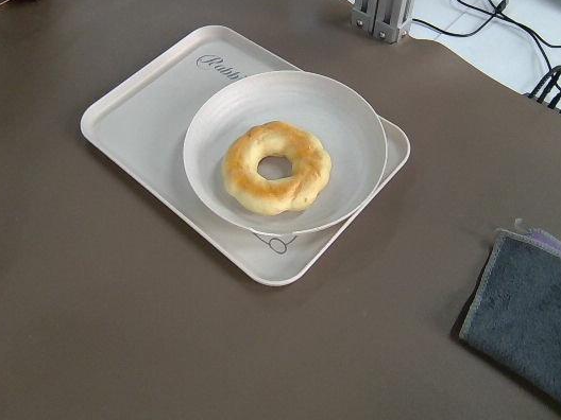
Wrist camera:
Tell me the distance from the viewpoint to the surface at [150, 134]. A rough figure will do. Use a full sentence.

The surface at [150, 134] lies at roughly 53 cm from the camera.

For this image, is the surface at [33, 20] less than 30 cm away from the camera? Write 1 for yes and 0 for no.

0

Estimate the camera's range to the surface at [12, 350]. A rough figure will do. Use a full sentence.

The surface at [12, 350] sits 41 cm from the camera.

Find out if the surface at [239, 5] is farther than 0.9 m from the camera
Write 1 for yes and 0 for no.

0

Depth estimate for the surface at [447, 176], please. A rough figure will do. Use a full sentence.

Looking through the camera, the surface at [447, 176] is about 49 cm away.

